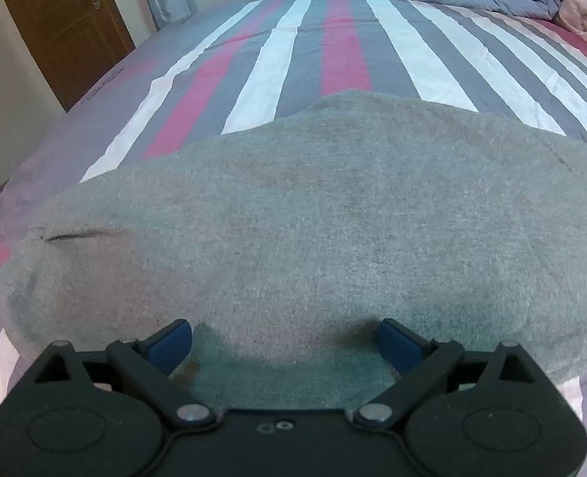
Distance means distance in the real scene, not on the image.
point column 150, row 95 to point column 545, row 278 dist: 540 mm
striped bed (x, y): column 343, row 52
